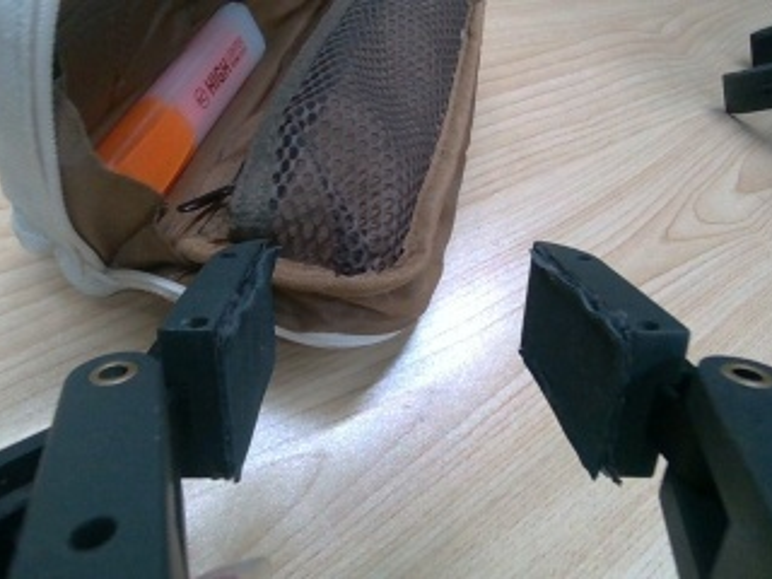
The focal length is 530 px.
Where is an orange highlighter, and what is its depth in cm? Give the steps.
Location: (148, 148)
Edge pixels: (163, 75), (215, 119)
Span in pixels = sqrt((215 - 163)^2 + (119 - 75)^2) = 68 px
True span ≈ 2.3 cm
Depth = focal length * true span / span in pixels = 530 * 2.3 / 68 = 17.9 cm
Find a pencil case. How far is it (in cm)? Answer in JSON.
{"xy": [322, 172], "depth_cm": 14.1}
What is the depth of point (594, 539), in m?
0.15
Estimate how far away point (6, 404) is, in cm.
13.9
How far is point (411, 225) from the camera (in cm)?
15.0
